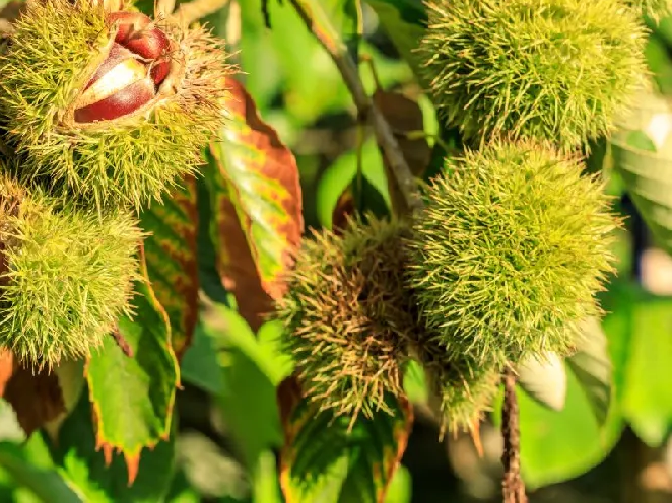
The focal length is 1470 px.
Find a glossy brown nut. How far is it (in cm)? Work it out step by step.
Position in the image: (118, 103)
Endpoints: (74, 120), (153, 88)
Size in pixels = √((153 − 74)² + (120 − 88)²) = 85 px
Real size ≈ 2.4 cm
Depth = focal length × real size / size in pixels = 1470 × 2.4 / 85 = 41.5 cm
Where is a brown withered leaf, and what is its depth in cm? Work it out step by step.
Position in the image: (255, 204)
Endpoints: (234, 80), (259, 319)
Size in pixels = √((259 − 234)² + (319 − 80)²) = 240 px
Real size ≈ 7.8 cm
Depth = focal length × real size / size in pixels = 1470 × 7.8 / 240 = 47.8 cm
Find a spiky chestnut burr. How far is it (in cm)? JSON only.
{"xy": [106, 89], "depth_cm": 41.4}
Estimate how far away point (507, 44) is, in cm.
45.4
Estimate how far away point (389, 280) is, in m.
0.458
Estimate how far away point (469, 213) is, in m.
0.435
